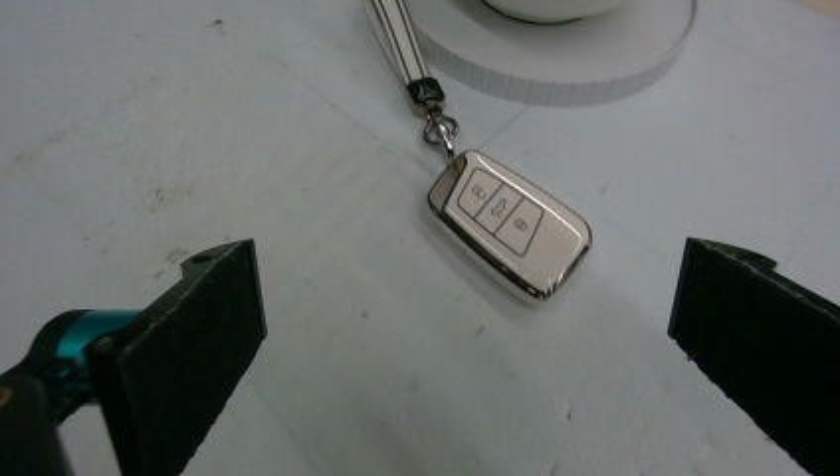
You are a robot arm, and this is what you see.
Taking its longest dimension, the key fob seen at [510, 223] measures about 64mm.
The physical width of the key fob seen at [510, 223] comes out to 38mm.
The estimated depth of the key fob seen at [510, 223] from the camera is 166mm.
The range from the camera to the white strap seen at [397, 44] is 215mm.
